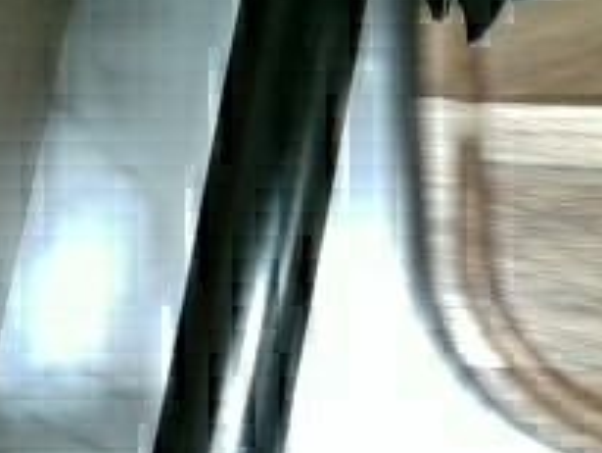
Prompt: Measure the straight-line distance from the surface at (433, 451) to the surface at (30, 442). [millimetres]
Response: 98 mm

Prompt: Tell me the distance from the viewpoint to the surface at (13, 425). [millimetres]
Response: 219 mm

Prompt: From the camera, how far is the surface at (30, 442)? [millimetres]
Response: 219 mm

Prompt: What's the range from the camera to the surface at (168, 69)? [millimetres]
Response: 225 mm

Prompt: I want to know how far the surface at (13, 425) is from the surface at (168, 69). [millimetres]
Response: 94 mm

